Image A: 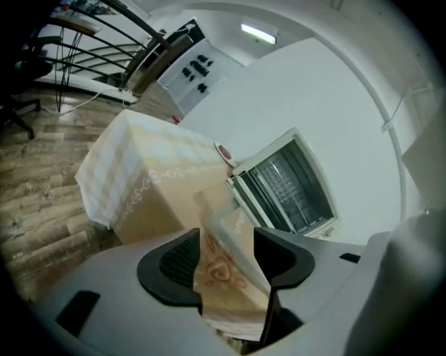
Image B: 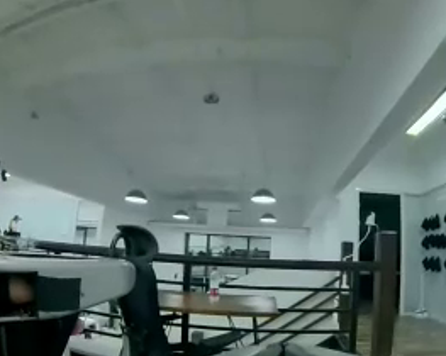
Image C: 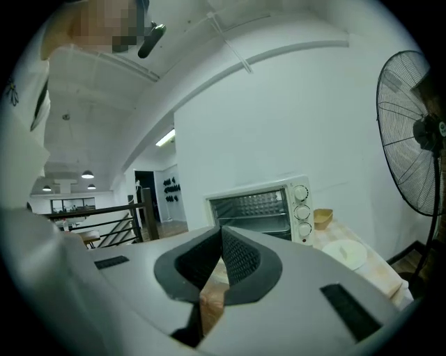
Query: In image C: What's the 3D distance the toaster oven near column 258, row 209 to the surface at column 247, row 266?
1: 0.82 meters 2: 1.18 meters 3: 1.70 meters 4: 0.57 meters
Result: 4: 0.57 meters
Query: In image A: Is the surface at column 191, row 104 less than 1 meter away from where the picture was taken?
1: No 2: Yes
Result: 1: No
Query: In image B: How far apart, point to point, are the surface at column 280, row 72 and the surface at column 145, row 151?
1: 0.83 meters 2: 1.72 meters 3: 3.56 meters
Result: 3: 3.56 meters
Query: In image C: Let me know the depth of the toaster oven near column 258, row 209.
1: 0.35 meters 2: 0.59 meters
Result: 2: 0.59 meters
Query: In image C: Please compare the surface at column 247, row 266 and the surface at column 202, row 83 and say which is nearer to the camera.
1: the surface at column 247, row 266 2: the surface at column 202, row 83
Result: 1: the surface at column 247, row 266
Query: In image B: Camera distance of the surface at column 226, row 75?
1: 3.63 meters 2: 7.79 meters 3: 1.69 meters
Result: 1: 3.63 meters
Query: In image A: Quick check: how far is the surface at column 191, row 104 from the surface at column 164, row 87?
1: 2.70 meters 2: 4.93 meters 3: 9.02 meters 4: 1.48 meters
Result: 4: 1.48 meters
